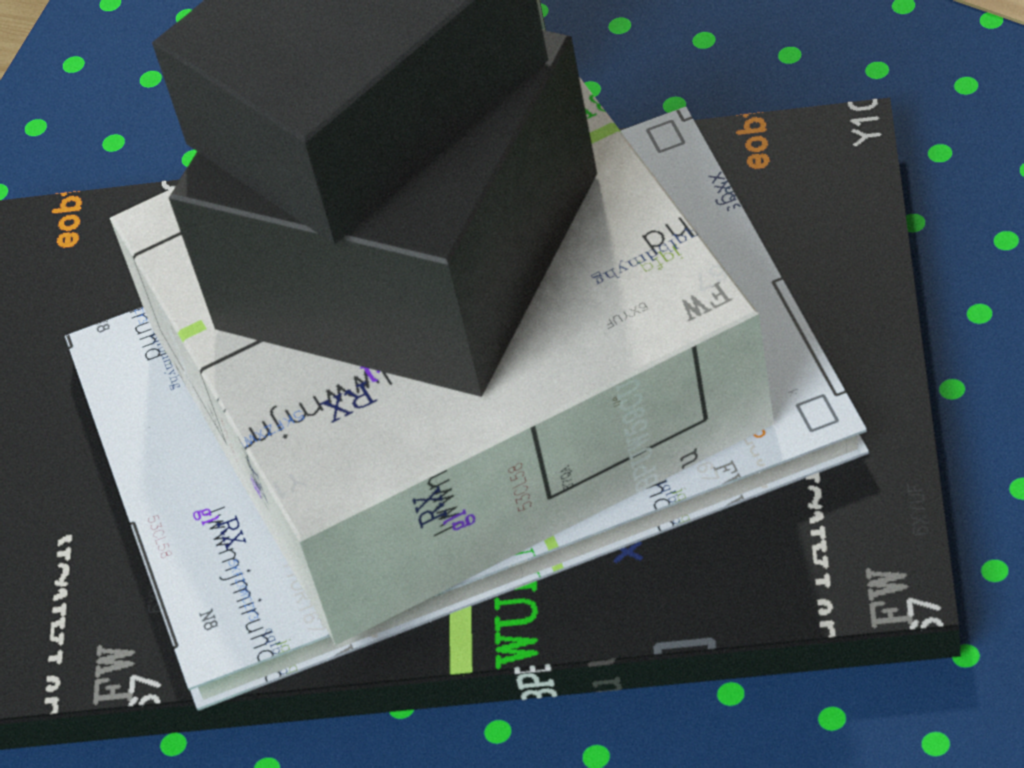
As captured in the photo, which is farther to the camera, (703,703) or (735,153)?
(735,153)

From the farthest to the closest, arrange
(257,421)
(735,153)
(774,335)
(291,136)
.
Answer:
(735,153) > (774,335) > (257,421) > (291,136)

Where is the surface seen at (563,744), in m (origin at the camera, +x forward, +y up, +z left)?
(0.744, -0.085, -0.012)

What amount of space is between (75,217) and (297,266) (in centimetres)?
15.9

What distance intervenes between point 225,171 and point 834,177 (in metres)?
0.185

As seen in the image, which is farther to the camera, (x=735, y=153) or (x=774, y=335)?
(x=735, y=153)

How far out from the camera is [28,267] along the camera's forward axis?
2.774 ft

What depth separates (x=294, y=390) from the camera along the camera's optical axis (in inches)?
28.96

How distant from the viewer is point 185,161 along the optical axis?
0.878m

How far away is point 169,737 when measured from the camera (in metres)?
0.762

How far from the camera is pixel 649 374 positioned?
727mm

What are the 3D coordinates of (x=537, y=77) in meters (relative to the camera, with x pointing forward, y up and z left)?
(0.717, 0.070, -0.006)

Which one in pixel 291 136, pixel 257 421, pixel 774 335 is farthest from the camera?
pixel 774 335

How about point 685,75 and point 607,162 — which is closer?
point 607,162

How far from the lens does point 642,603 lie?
0.750 metres

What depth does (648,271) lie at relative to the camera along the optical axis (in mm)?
742

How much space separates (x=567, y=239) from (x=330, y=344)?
64mm

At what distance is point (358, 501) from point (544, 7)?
0.753ft

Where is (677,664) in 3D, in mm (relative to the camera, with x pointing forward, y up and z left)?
(743, -66, -39)

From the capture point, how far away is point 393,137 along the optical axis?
2.263ft

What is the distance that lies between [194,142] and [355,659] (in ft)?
0.430

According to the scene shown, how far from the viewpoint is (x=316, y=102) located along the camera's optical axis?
67.3cm
